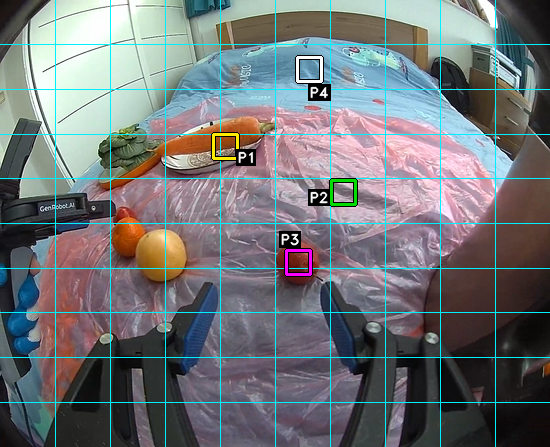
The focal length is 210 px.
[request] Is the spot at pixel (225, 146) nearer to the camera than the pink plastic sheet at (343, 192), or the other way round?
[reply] The pink plastic sheet at (343, 192).
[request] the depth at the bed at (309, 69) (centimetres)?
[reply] 71.3 cm.
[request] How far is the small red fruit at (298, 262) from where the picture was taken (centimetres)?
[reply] 15.0 cm.
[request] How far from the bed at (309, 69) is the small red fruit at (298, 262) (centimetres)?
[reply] 93.4 cm.
